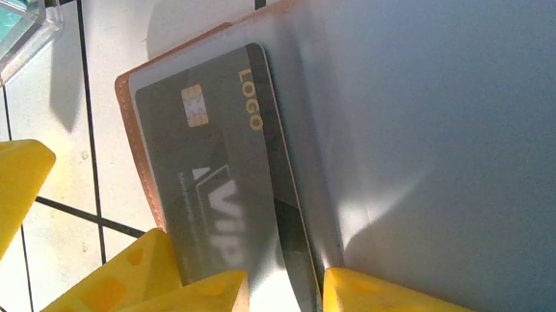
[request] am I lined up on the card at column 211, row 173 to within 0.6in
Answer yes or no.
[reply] No
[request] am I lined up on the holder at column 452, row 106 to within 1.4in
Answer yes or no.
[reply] No
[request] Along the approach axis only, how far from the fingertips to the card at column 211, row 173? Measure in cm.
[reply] ~2.4cm
